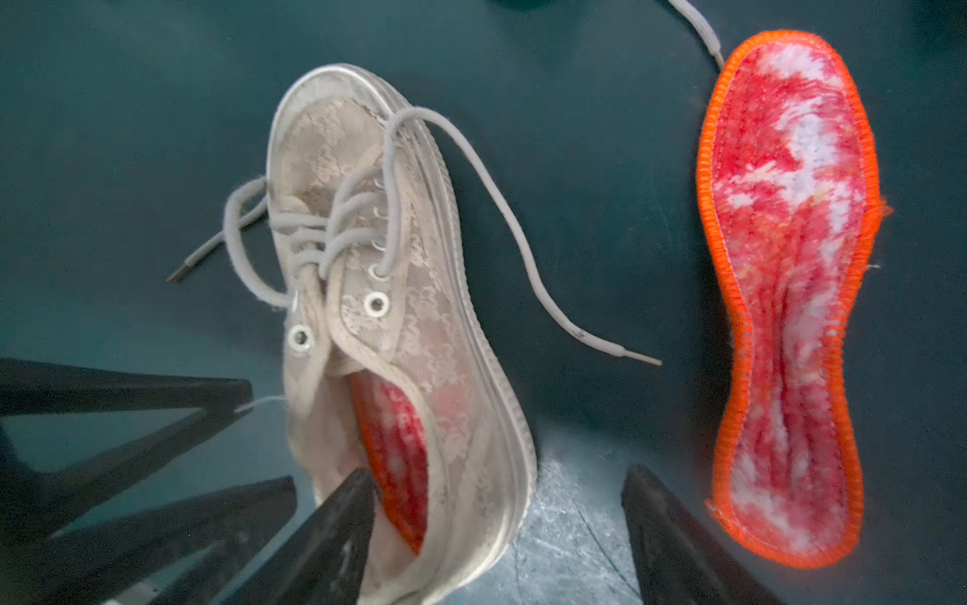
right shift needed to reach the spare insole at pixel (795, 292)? Yes.
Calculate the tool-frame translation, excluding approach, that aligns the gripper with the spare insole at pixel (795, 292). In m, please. right by 0.135 / up by 0.020
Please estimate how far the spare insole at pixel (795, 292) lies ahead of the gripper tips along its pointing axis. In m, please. 0.079
